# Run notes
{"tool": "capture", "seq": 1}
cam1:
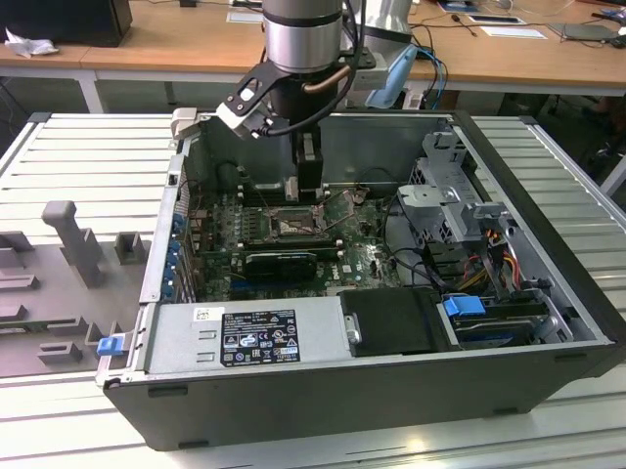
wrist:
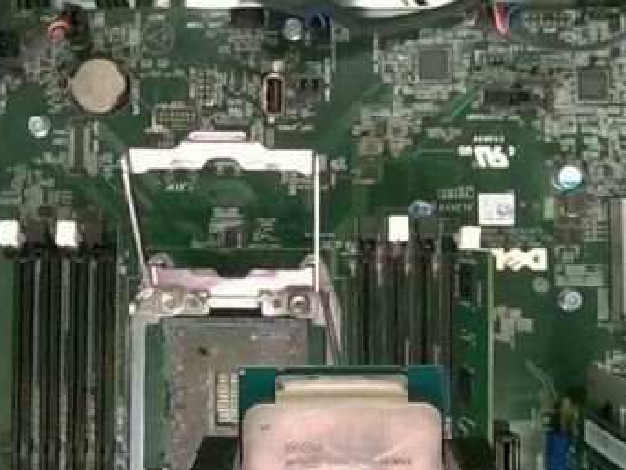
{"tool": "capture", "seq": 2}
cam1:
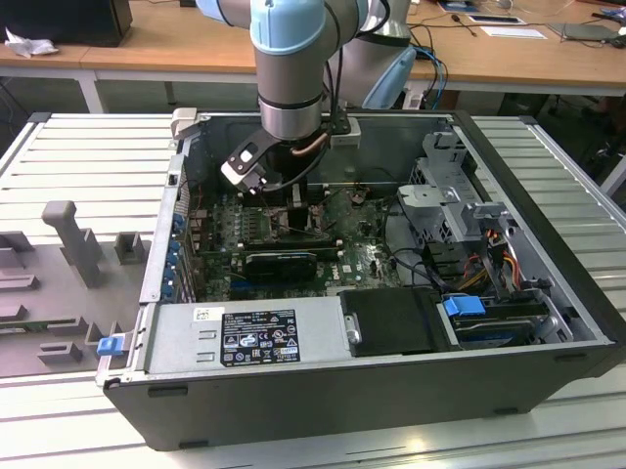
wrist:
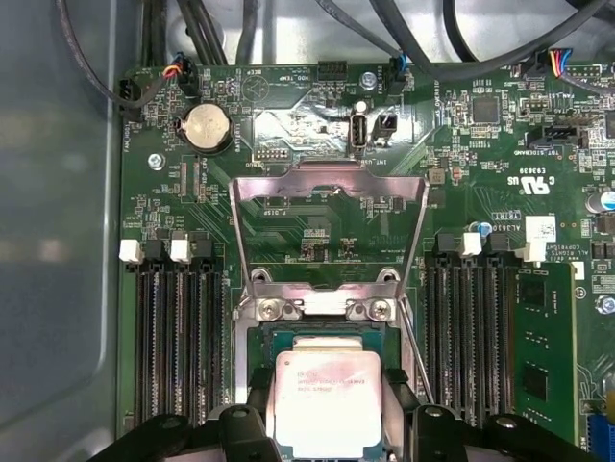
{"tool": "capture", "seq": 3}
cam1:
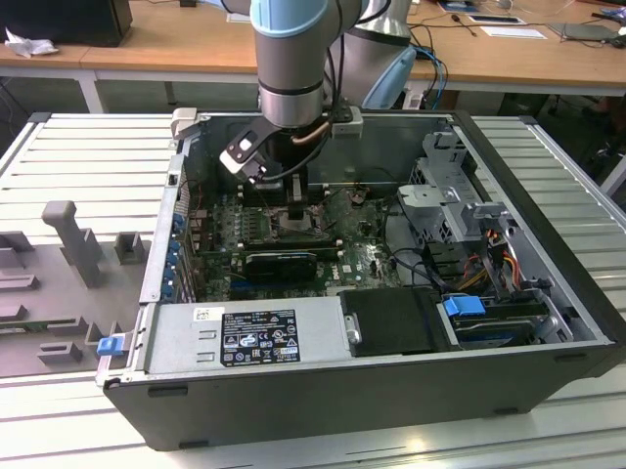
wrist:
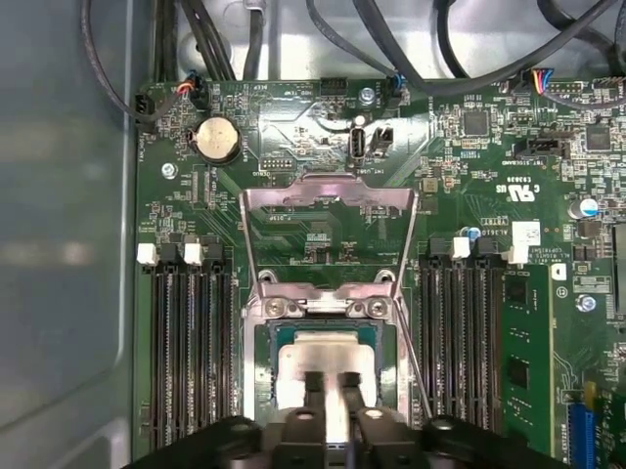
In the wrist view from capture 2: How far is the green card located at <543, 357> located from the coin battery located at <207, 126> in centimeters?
around 16.1 cm
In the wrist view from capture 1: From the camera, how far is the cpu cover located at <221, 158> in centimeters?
around 26.4 cm
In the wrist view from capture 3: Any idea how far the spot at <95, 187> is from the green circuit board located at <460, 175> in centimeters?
around 16.0 cm
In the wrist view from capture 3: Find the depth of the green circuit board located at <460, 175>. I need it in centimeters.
around 18.3 cm
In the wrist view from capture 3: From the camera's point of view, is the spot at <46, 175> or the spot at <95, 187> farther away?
the spot at <95, 187>
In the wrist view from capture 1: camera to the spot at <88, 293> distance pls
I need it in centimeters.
around 26.6 cm
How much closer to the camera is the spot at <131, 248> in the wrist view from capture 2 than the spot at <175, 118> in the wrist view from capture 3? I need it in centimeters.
3.7 cm
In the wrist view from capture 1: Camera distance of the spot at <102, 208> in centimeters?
around 26.7 cm
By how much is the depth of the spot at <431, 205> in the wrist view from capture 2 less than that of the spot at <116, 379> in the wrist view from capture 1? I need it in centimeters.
10.2 cm
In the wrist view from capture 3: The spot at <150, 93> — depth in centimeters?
around 18.7 cm
